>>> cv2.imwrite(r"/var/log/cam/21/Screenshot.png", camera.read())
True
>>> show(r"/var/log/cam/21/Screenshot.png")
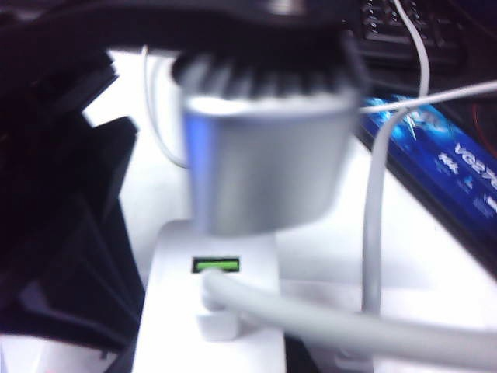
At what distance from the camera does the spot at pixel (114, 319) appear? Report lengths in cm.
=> 12.2
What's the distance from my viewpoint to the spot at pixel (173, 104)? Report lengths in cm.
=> 25.9
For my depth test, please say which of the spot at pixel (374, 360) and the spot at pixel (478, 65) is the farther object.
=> spot at pixel (478, 65)
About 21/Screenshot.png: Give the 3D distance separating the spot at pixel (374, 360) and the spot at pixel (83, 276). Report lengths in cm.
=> 12.3
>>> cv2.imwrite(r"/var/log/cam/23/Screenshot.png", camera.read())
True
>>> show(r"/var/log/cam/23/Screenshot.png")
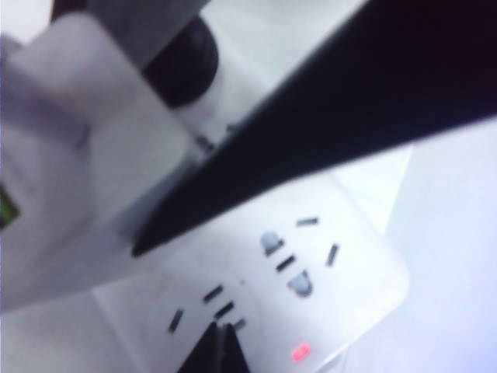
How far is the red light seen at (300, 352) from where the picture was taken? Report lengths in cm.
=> 14.0
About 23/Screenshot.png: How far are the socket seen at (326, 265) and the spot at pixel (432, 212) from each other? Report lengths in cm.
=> 5.5
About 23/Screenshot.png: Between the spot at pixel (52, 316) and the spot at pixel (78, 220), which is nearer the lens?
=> spot at pixel (78, 220)
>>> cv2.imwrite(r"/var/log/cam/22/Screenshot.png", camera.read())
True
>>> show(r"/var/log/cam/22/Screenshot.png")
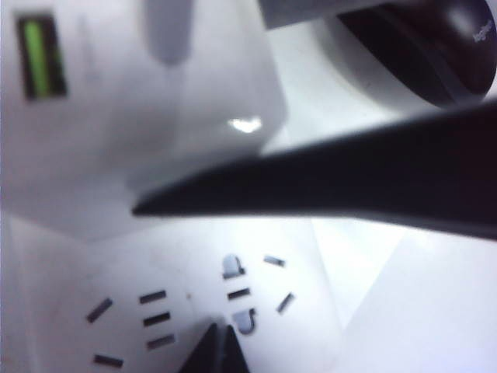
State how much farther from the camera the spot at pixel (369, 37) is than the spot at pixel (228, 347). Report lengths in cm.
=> 10.0
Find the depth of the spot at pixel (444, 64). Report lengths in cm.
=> 17.6
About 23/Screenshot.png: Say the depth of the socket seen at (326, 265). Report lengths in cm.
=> 14.7
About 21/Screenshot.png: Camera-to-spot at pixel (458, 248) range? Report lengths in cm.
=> 20.5
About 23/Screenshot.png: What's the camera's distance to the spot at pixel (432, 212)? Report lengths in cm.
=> 15.8
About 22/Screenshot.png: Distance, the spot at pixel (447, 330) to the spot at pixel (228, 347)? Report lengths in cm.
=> 11.9
